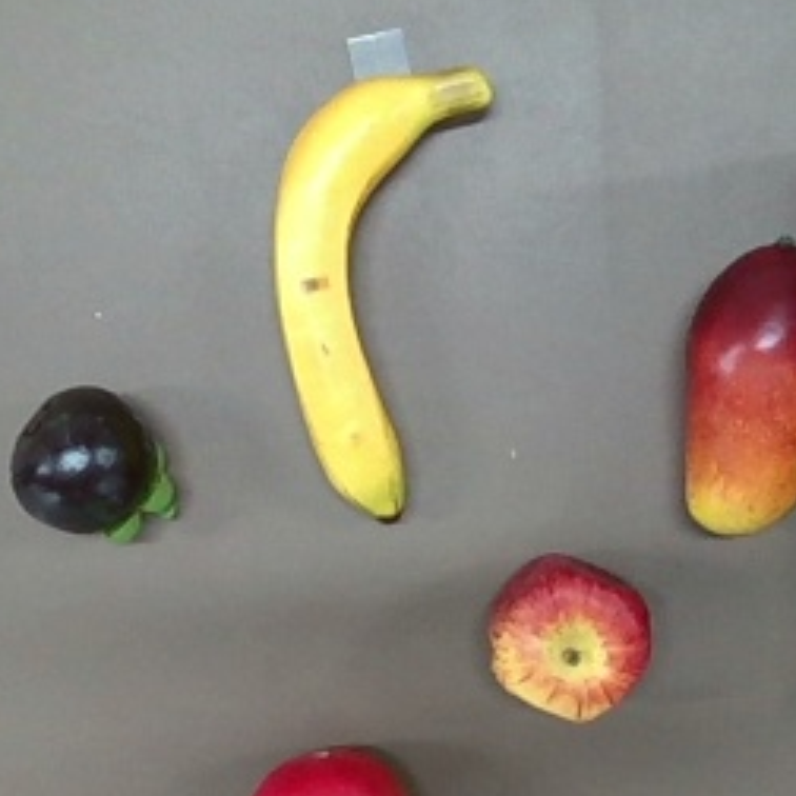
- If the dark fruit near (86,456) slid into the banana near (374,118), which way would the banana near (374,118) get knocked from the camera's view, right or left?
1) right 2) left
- 1
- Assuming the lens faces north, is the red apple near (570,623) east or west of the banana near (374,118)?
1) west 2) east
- 2
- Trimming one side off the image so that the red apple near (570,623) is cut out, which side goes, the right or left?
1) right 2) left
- 1
